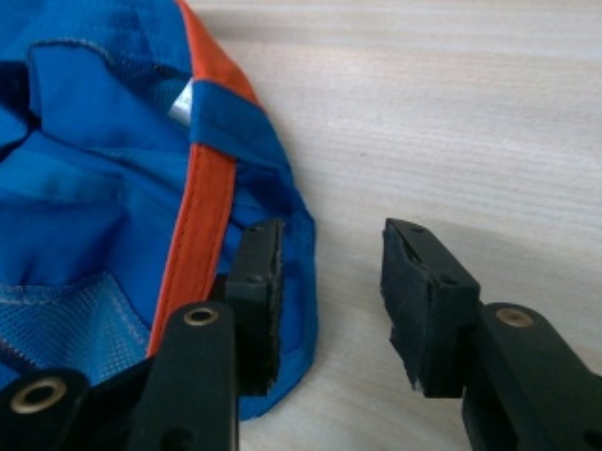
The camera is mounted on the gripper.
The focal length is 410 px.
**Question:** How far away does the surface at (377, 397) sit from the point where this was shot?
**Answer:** approximately 120 millimeters

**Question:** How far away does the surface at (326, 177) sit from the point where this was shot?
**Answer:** approximately 142 millimeters

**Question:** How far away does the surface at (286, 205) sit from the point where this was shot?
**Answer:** approximately 138 millimeters

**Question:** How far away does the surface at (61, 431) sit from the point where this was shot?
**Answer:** approximately 49 millimeters

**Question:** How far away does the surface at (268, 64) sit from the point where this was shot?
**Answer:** approximately 163 millimeters

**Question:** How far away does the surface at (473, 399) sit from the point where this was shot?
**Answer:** approximately 70 millimeters

